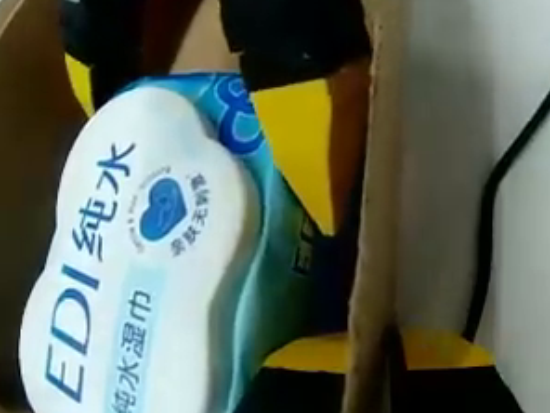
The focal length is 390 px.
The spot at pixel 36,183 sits 14.8 cm from the camera.
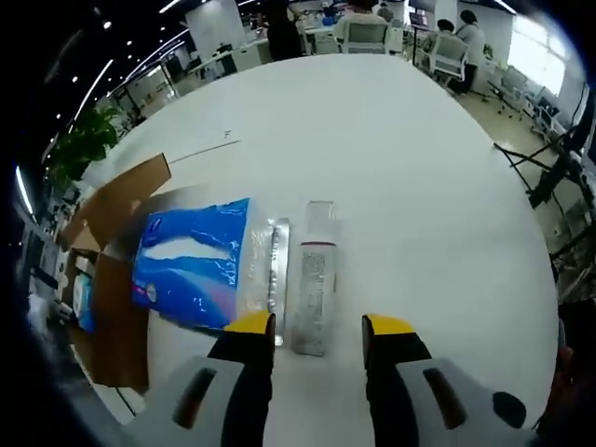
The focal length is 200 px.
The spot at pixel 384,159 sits 21.4 cm from the camera.
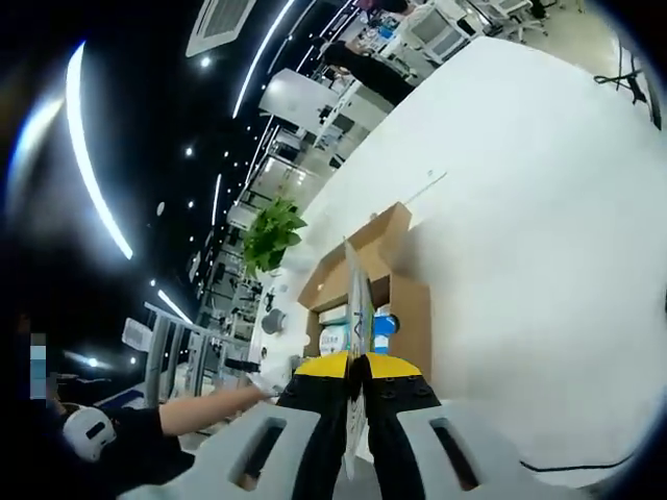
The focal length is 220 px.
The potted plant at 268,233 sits 82.3 cm from the camera.
